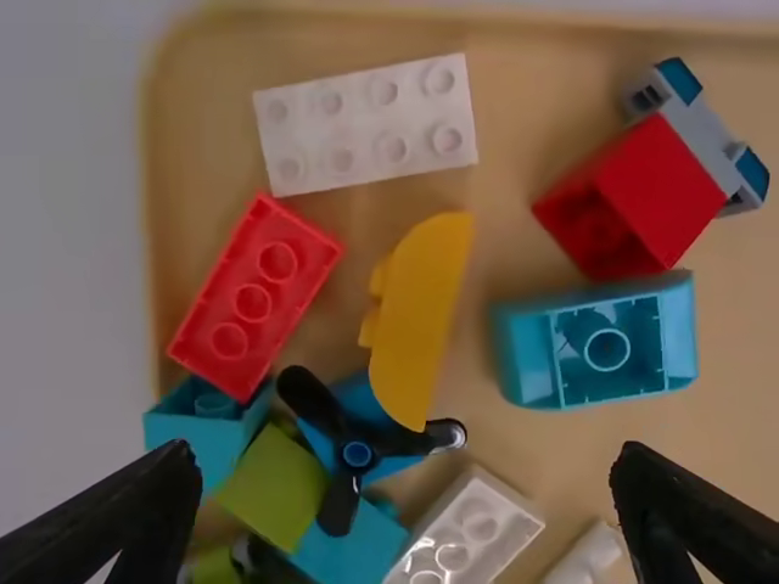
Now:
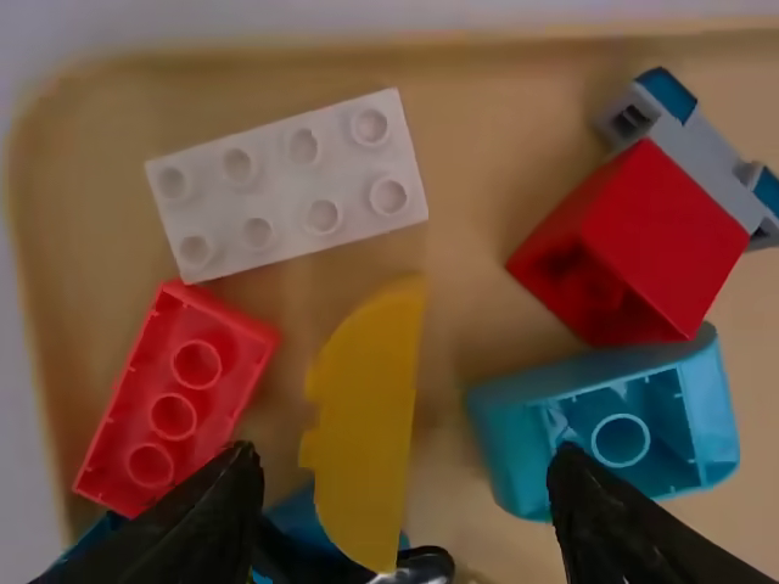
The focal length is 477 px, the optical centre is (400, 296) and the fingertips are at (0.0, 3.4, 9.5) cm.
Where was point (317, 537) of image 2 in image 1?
[363, 406]
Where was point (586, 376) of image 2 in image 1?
[586, 298]
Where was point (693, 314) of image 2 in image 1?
[675, 253]
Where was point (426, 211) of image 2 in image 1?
[476, 155]
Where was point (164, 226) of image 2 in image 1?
[262, 148]
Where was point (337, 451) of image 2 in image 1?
[391, 333]
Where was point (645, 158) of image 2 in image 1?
[655, 129]
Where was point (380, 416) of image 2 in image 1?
[427, 309]
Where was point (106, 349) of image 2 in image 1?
[199, 246]
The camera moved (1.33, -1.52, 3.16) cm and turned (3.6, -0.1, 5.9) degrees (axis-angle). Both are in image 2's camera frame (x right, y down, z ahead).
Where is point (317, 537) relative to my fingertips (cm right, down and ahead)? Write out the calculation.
Match in image 1: (363, 406)
Lens distortion: small
Corrected for the turn = (363, 406) rotated by (-3.6, 0.1, -5.9) degrees = (376, 441)
Parallax in y = 441 - 537 = -96 px
Pixels from centre = 441 - 296 = 145 px
Depth = (focal length * move down - pixels from centre * move ahead) / parallax = (477 * (-1.52) - 145 * 3.16) / (-96) = (-725.04 - 458.2) / (-96) = -1183.24 / (-96) = 12.3 cm
Right of the camera = (x - centre x) * depth / focal length = (317 - 400) * 12.3 / 477 = -2.1 cm
Down from the camera = (y - centre y) * depth / focal length = (537 - 296) * 12.3 / 477 = 6.2 cm
From the fingertips = (right, down, depth) - fingertips = (-2.1, 6.2, 12.3) - (0.0, 3.4, 9.5) = (-2.1, 2.8, 2.8) cm
Between the fingers? no
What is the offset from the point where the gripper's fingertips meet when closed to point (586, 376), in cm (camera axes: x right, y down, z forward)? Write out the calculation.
Match in image 1: (586, 298)
Lens distortion: small
Corrected for the turn = (586, 298) rotated by (-3.6, 0.1, -5.9) degrees = (588, 309)
Parallax in y = 309 - 376 = -67 px
Pixels from centre = 309 - 296 = 13 px
Depth = (focal length * move down - pixels from centre * move ahead) / parallax = (477 * (-1.52) - 13 * 3.16) / (-67) = (-725.04 - 41.08) / (-67) = -766.12 / (-67) = 11.4 cm
Right of the camera = (x - centre x) * depth / focal length = (586 - 400) * 11.4 / 477 = 4.4 cm
Down from the camera = (y - centre y) * depth / focal length = (376 - 296) * 11.4 / 477 = 1.9 cm
From the fingertips = (right, down, depth) - fingertips = (4.4, 1.9, 11.4) - (0.0, 3.4, 9.5) = (4.4, -1.5, 1.9) cm
Between the fingers? no
